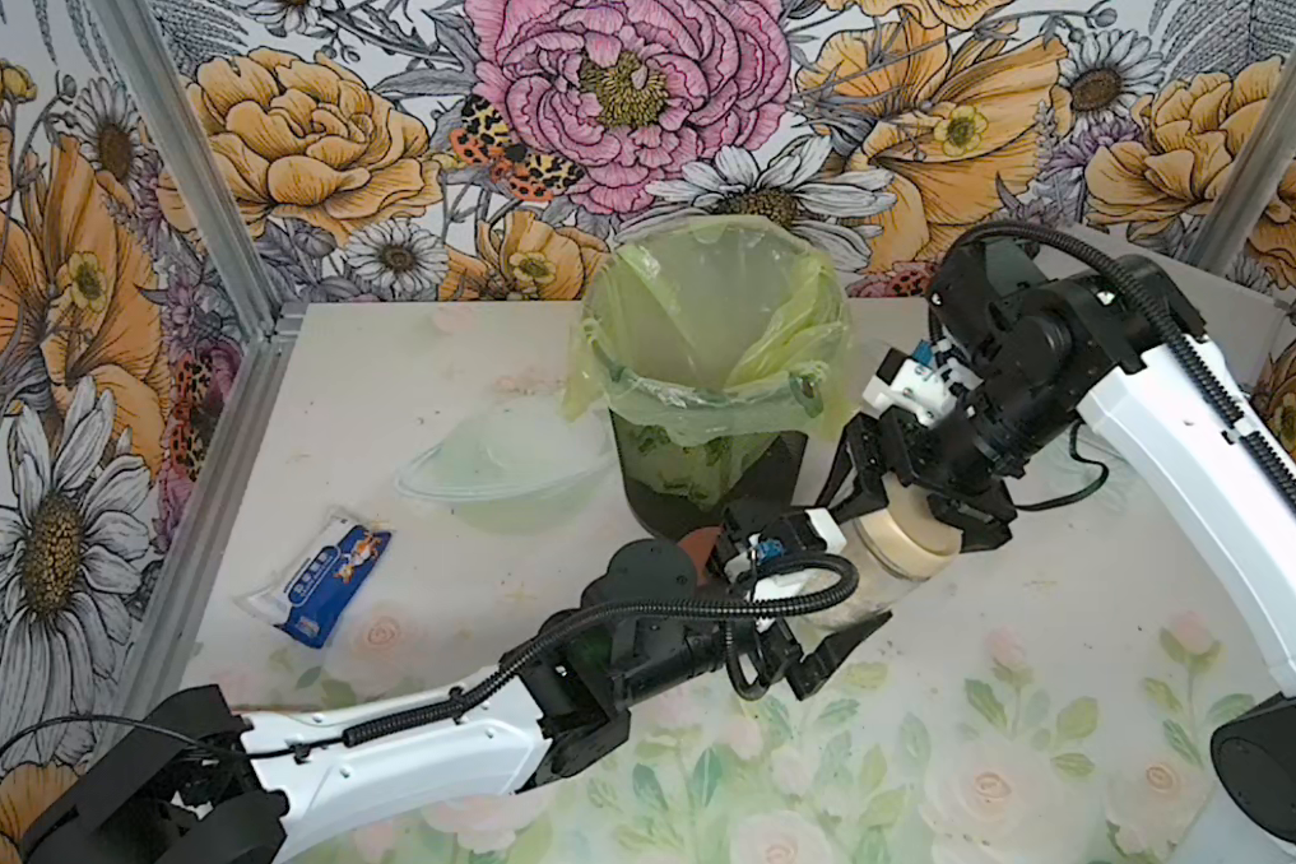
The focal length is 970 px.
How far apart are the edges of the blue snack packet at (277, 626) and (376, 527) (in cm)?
13.0
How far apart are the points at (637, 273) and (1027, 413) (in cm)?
42.4
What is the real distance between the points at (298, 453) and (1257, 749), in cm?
95.7
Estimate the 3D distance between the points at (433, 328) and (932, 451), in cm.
77.0
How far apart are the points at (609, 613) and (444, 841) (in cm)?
38.8
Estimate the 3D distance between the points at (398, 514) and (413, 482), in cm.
4.1
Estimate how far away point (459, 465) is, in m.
1.084
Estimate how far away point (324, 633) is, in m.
0.936
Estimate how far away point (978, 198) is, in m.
1.155
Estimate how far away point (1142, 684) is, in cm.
92.4
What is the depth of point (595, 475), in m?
1.073
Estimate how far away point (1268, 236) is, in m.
1.112
